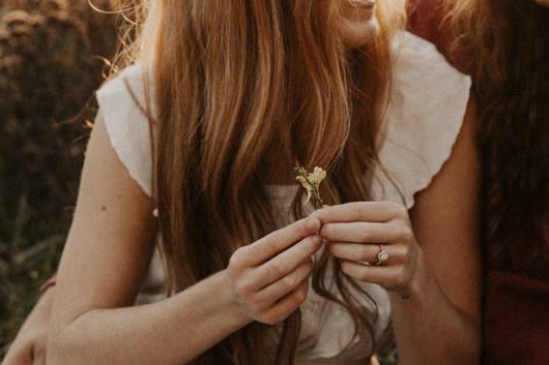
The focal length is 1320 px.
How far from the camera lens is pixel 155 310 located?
7.79 ft

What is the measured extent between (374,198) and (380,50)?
11.3 inches

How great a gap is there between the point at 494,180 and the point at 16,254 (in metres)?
1.80

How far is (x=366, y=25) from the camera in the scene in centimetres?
245

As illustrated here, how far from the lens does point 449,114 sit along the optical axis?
2561 mm

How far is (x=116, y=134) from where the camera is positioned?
250 centimetres

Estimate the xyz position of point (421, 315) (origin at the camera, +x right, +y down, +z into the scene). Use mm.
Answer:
(268, 244, 2405)

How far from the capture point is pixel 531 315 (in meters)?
2.56

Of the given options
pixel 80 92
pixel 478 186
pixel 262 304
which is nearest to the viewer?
pixel 262 304

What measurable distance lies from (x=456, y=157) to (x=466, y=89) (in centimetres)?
14

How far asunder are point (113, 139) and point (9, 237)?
5.43 ft

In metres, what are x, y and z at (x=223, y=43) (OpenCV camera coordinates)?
(-0.09, -0.25, 2.44)

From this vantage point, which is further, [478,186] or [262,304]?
[478,186]

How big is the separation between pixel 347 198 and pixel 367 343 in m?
0.30

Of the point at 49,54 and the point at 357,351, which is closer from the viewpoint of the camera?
the point at 357,351

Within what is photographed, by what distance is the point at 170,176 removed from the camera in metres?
2.46

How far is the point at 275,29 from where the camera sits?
7.94 ft

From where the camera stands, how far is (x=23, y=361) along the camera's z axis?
275cm

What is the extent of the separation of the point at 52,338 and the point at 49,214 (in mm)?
1580

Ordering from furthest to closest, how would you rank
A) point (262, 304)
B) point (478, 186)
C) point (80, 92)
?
1. point (80, 92)
2. point (478, 186)
3. point (262, 304)

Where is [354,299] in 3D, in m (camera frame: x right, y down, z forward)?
(0.15, 0.22, 2.53)

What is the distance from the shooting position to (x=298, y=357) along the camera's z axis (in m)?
2.59

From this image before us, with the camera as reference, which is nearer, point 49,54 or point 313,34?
point 313,34
